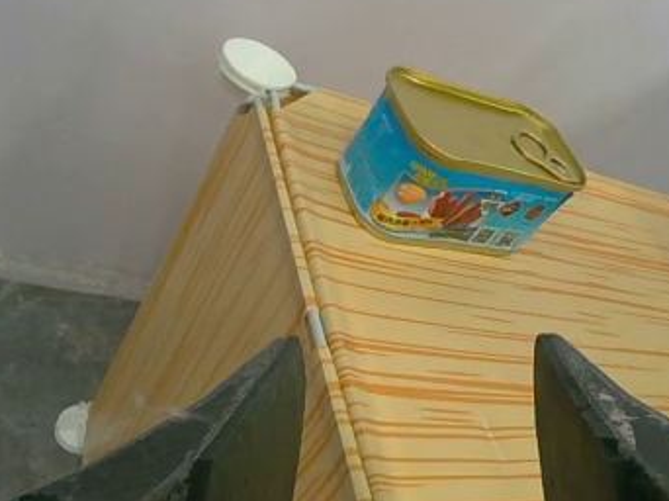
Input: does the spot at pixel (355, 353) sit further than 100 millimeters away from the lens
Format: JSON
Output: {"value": true}
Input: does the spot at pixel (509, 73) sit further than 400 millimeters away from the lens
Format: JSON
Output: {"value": true}
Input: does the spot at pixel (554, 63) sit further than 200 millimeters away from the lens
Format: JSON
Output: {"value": true}
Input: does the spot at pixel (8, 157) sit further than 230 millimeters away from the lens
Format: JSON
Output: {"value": true}
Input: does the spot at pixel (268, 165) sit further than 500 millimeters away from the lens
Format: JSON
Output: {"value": false}
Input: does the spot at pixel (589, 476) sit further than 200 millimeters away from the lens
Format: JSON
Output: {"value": false}
